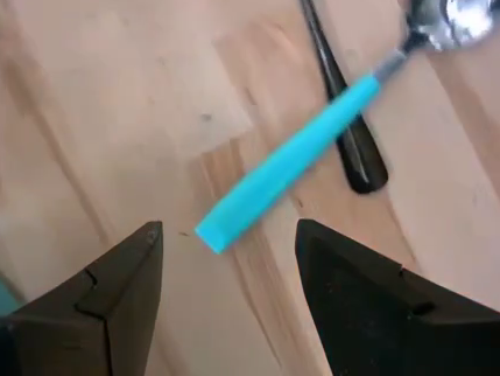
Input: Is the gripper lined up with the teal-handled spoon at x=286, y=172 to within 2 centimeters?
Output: no
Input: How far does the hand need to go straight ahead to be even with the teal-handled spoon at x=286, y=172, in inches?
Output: roughly 2.9 inches
